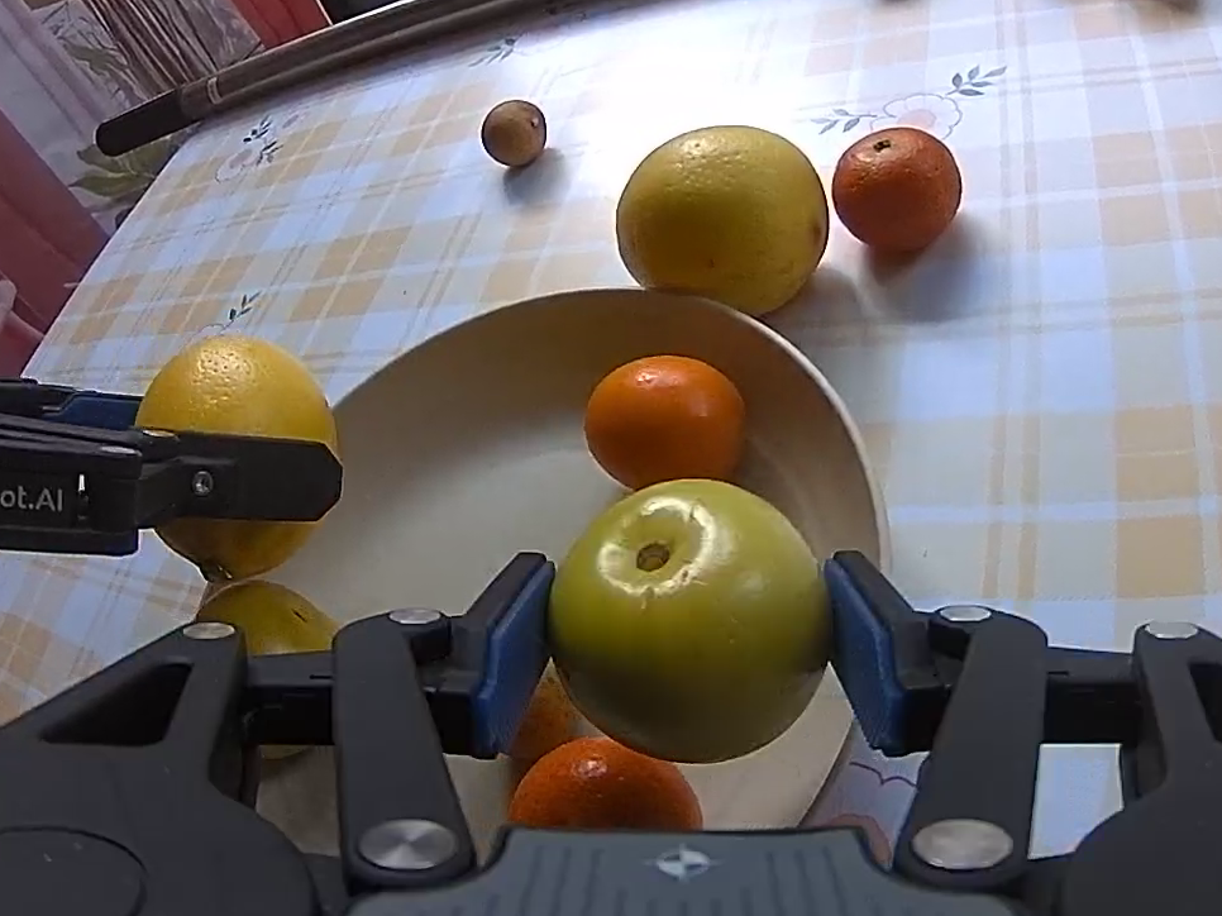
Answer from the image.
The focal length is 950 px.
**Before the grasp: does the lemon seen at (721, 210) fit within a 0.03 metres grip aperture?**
No

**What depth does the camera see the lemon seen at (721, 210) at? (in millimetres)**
245 millimetres

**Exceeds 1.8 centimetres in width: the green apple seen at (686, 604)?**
Yes

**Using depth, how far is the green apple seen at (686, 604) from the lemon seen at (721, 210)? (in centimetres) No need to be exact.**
14 centimetres

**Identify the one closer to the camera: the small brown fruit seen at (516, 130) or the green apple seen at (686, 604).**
The green apple

